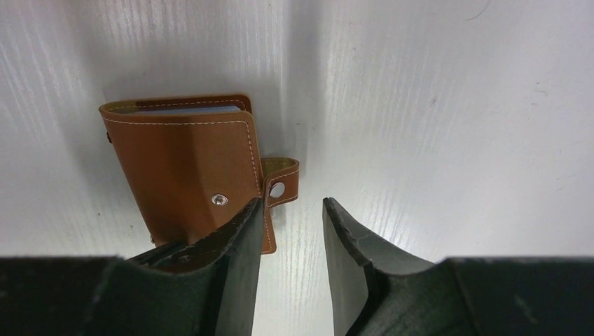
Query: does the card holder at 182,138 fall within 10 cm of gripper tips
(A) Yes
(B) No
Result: (A) Yes
